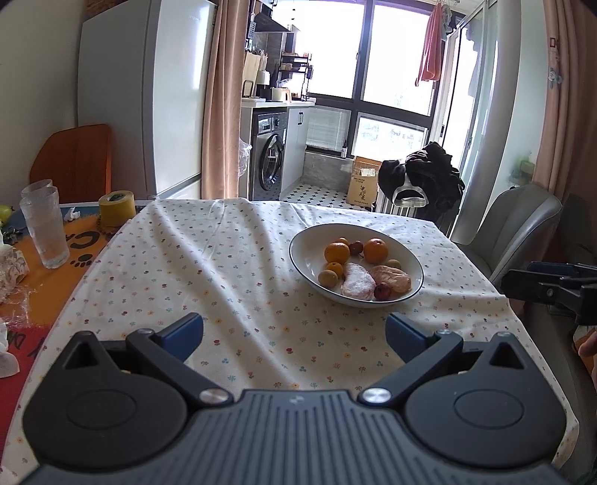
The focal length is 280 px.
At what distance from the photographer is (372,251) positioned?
0.441 meters

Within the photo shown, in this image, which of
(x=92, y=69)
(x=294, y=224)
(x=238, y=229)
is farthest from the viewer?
(x=92, y=69)

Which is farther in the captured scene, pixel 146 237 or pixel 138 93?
pixel 138 93

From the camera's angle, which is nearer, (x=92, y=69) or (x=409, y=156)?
(x=92, y=69)

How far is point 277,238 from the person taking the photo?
490 millimetres

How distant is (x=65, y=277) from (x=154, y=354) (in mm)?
413

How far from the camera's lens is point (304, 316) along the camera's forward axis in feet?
1.107

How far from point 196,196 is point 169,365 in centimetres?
130.3

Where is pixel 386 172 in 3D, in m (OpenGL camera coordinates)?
(0.446, 0.373, -1.282)

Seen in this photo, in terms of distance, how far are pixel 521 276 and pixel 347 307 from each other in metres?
0.248

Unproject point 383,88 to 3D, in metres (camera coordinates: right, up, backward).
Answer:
(0.875, 1.611, -2.353)

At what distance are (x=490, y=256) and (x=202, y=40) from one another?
64.57 inches

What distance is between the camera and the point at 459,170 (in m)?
1.446

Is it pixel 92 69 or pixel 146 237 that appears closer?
pixel 146 237

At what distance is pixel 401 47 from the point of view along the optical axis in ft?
6.676

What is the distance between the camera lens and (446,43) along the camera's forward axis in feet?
5.124

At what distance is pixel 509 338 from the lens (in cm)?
7.1

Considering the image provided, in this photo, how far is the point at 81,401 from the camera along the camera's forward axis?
0.145 feet

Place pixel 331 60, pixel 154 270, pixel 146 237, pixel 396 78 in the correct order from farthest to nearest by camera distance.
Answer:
pixel 331 60
pixel 396 78
pixel 146 237
pixel 154 270

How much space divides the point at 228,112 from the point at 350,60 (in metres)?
1.945

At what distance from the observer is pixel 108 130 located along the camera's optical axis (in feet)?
2.793

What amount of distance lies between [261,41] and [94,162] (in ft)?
7.805

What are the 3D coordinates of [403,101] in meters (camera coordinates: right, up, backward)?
(1.078, 1.473, -2.348)
